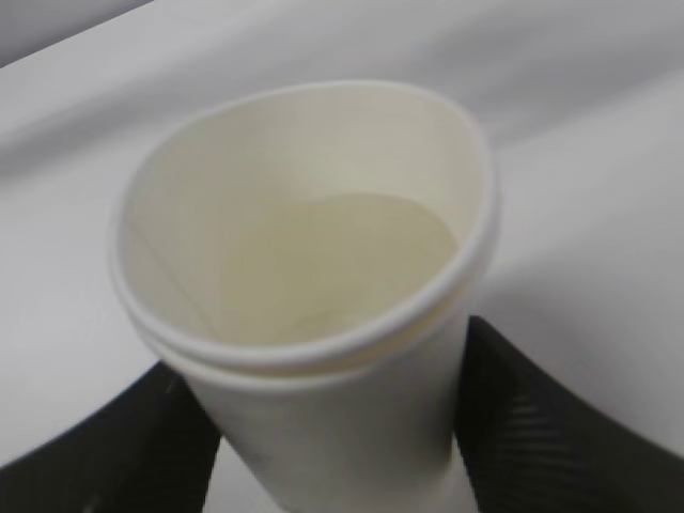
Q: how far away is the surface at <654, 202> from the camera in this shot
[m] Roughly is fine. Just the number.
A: 0.21
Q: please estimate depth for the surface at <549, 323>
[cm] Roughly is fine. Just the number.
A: 18
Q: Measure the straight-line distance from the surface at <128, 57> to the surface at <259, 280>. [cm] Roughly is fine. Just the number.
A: 46
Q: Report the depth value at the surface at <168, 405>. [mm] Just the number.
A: 82
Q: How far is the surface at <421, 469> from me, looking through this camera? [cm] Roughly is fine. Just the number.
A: 11
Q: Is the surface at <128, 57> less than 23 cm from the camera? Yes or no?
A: no
